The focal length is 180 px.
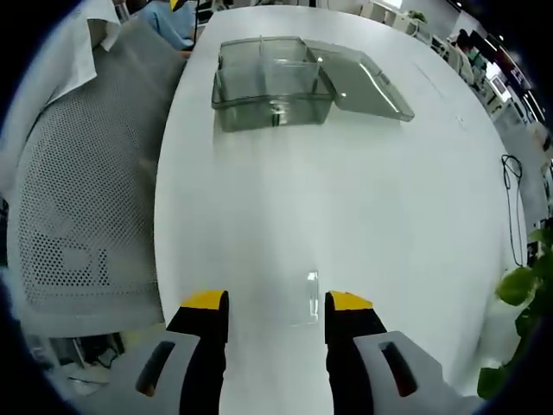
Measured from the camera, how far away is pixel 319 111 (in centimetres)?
15.8

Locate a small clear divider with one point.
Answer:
(308, 298)

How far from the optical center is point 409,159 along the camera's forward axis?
176mm

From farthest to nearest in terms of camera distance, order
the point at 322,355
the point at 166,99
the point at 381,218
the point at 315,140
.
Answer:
the point at 166,99 → the point at 315,140 → the point at 381,218 → the point at 322,355

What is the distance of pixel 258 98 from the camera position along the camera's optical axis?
0.134 m

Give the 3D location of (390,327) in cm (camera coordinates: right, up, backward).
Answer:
(11.3, -11.5, -12.9)

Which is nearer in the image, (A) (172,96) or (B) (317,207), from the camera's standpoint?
(B) (317,207)

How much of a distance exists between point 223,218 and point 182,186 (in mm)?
56

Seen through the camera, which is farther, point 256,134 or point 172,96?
point 172,96

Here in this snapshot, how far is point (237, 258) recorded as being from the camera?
0.479ft

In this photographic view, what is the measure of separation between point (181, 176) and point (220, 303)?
0.436 ft

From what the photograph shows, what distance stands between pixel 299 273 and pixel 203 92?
0.823 ft

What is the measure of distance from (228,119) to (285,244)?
0.127 meters

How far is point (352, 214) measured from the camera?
0.516ft

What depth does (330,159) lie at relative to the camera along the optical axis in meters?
0.171

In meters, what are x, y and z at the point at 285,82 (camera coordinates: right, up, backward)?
(0.009, 0.147, -0.171)

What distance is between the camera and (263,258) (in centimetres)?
14.7

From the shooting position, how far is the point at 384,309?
0.134 m
